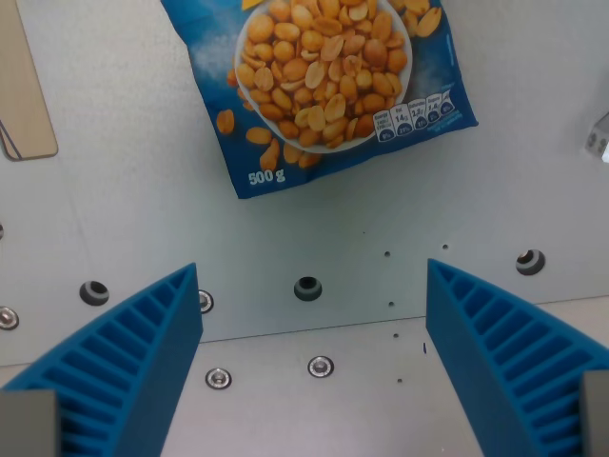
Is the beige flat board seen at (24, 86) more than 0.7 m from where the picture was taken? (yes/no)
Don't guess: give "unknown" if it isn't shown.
no
